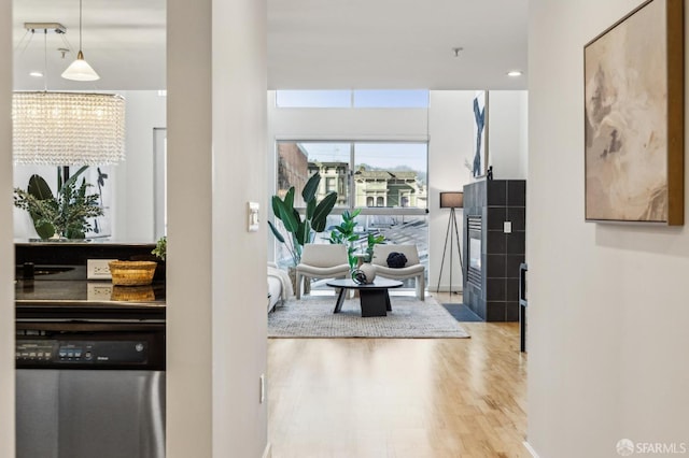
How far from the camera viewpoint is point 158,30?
179 inches

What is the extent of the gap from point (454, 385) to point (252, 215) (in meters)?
2.50

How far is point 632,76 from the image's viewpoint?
1.86m

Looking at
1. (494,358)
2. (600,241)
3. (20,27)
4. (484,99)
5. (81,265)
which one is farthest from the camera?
(484,99)

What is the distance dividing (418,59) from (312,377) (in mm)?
2649

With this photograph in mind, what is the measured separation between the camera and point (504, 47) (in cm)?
474

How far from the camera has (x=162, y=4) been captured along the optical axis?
403 centimetres

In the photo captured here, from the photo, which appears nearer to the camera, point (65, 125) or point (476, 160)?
point (65, 125)

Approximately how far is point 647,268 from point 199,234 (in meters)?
1.28

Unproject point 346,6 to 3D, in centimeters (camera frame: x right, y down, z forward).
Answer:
(1, -133, 380)

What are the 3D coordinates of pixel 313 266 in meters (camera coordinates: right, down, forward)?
(-0.43, 0.52, 8.81)

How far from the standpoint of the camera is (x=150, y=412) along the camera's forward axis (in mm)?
1914

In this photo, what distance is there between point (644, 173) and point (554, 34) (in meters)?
1.04

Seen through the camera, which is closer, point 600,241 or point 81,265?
point 600,241

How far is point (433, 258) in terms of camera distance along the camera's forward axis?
9.74 m

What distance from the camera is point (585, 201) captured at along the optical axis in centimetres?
225

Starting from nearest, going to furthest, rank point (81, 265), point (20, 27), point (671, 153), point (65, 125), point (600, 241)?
1. point (671, 153)
2. point (600, 241)
3. point (81, 265)
4. point (65, 125)
5. point (20, 27)

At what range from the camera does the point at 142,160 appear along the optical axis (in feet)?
29.4

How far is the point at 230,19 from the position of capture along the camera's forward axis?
2062mm

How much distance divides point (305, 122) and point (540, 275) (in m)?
7.25

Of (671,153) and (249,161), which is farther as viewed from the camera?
(249,161)

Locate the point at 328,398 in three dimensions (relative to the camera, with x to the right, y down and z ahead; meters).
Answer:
(-0.10, 1.08, 4.05)

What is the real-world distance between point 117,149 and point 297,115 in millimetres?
6323
